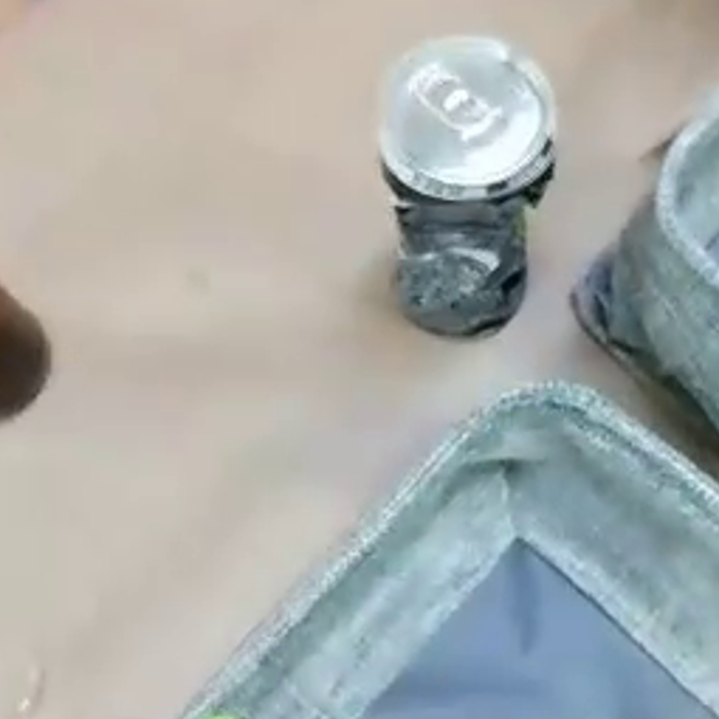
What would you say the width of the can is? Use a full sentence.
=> The can is roughly 49 millimetres across.
